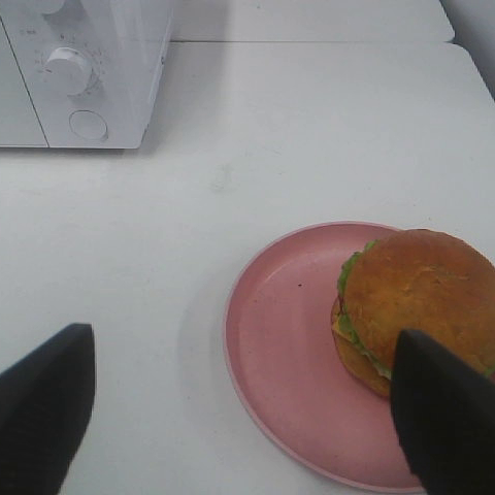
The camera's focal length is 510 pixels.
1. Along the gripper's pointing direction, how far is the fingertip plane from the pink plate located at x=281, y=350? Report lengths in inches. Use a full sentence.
Only counting the approach direction, the pink plate located at x=281, y=350 is forward of the fingertip plane by 8.7 inches.
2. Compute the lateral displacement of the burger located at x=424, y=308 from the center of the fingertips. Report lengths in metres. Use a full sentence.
The lateral move that lines the hand up with the burger located at x=424, y=308 is 0.103 metres to the right.
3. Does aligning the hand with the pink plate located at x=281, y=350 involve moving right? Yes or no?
Yes
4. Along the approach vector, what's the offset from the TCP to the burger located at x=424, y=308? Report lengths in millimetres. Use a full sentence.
Measured along the approach axis, the fingertips are short of the burger located at x=424, y=308 by 157 millimetres.
